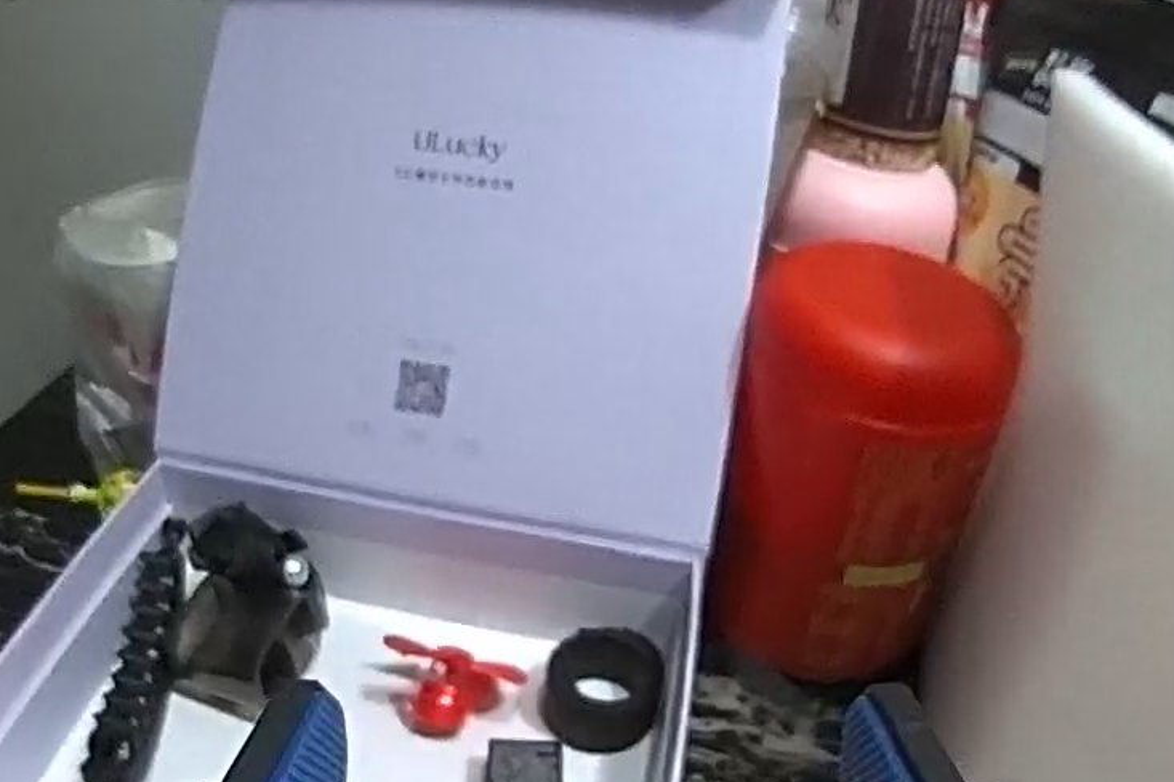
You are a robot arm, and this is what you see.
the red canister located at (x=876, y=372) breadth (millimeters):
89
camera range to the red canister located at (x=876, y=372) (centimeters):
30
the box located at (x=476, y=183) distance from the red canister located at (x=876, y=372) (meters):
0.16
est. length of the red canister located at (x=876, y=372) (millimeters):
166
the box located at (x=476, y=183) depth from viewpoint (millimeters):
348
